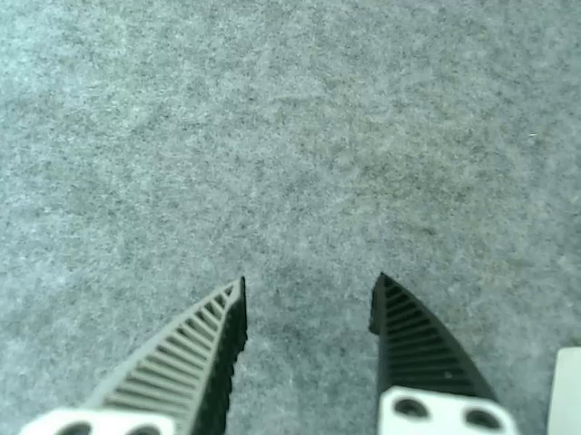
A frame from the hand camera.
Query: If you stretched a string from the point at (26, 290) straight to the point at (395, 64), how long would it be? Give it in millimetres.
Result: A straight line from the point at (26, 290) to the point at (395, 64) would be 194 millimetres long.
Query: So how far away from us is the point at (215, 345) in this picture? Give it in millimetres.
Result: Relative to the camera, the point at (215, 345) sits at a depth of 97 millimetres.
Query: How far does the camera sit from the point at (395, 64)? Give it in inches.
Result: From the viewpoint of this photo, the point at (395, 64) is 8.1 inches away.
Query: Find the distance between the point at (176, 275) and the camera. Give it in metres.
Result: In camera coordinates, the point at (176, 275) has a depth of 0.169 metres.
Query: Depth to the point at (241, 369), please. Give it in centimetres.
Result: The point at (241, 369) appears at a camera distance of 16.1 centimetres.
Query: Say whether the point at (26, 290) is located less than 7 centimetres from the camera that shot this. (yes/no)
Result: No
